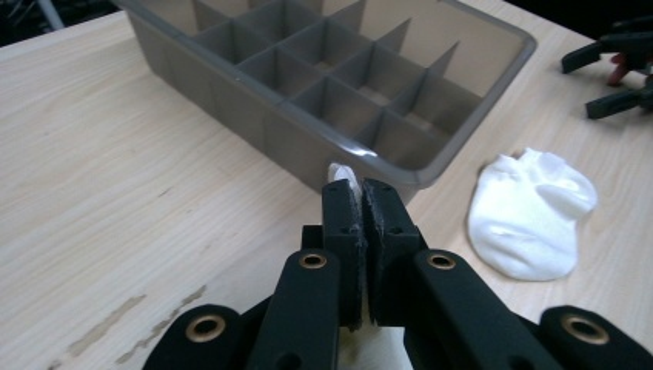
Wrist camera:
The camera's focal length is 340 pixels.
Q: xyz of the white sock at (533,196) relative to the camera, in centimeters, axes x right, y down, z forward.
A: (18.2, 1.0, 29.3)
